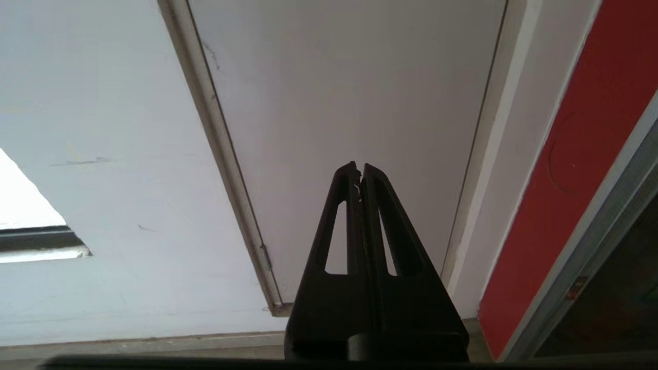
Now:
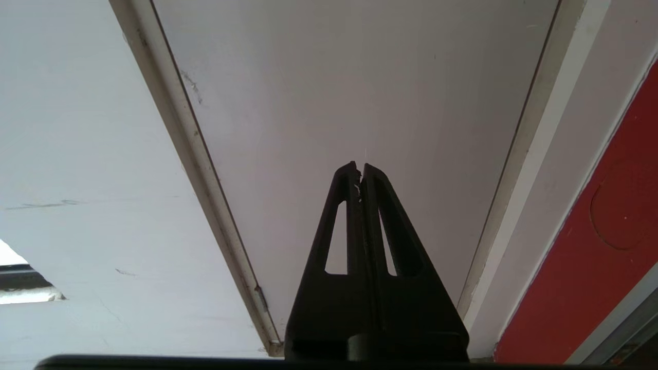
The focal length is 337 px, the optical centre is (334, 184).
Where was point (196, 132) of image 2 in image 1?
[213, 96]
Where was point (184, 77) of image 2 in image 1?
[204, 47]
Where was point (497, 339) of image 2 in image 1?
[480, 297]
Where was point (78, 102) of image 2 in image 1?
[117, 68]
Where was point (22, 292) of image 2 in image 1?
[53, 251]
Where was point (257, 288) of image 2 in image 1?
[262, 246]
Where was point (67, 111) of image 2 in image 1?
[107, 75]
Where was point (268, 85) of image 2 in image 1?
[274, 54]
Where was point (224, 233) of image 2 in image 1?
[234, 191]
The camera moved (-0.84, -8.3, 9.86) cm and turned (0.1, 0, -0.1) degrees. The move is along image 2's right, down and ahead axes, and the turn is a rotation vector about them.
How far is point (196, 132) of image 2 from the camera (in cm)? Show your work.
Match in image 1: (213, 96)
Lens distortion: small
Without the rotation = (213, 96) rotated by (-0.1, 0, 0.1) degrees = (213, 96)
Disparity in y = 96 - 132 = -36 px
Pixels from centre = 96 - 184 = -88 px
Depth = (focal length × move down - pixels from centre × move ahead) / disparity = (337 × (-8.3) - (-88) × 9.86) / (-36) = (-2797.1 - (-867.68)) / (-36) = -1929.42 / (-36) = 53.6 cm
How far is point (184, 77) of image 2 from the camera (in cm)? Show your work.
Match in image 1: (204, 47)
Lens distortion: small
Without the rotation = (204, 47) rotated by (-0.1, 0, 0.1) degrees = (204, 47)
Disparity in y = 47 - 77 = -30 px
Pixels from centre = 47 - 184 = -137 px
Depth = (focal length × move down - pixels from centre × move ahead) / disparity = (337 × (-8.3) - (-137) × 9.86) / (-30) = (-2797.1 - (-1350.82)) / (-30) = -1446.28 / (-30) = 48.2 cm
